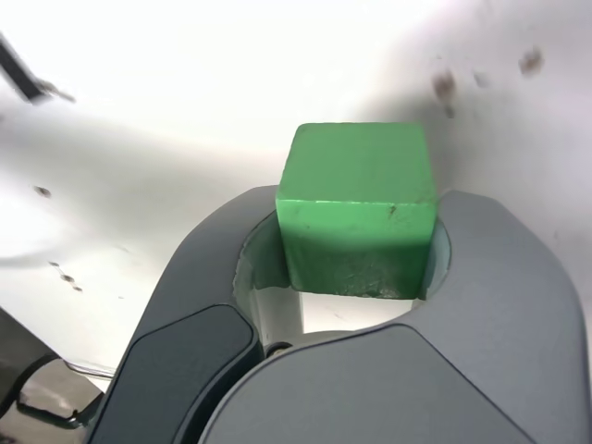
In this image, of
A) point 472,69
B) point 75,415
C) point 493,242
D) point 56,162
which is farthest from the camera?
point 75,415

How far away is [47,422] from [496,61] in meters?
1.373

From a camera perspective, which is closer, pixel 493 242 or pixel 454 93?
pixel 493 242

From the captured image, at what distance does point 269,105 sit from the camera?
21.7cm

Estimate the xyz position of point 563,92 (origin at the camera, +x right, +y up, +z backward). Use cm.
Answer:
(13.6, 6.5, -18.0)

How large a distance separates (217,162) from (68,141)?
0.385 ft

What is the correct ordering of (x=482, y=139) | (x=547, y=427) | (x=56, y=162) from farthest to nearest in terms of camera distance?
1. (x=56, y=162)
2. (x=482, y=139)
3. (x=547, y=427)

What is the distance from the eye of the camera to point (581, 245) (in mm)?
230

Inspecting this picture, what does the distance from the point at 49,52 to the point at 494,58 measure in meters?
0.259

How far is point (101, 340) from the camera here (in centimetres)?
45.3

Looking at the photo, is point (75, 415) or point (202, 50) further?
point (75, 415)

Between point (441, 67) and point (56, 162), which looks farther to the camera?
point (56, 162)

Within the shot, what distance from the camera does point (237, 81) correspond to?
212mm

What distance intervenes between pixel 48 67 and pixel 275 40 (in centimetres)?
15.4

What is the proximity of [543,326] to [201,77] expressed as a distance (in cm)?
21.0

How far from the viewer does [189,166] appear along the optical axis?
257 millimetres

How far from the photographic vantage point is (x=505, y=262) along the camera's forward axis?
0.074 m

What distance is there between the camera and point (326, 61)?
0.194m

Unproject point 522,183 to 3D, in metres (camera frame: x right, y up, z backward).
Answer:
(0.136, 0.023, -0.213)

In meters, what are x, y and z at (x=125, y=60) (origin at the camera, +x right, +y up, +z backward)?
(-0.102, 0.099, -0.218)

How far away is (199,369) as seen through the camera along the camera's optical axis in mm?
64

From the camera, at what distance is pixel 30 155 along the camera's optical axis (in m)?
0.283

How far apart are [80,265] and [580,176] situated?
0.414m
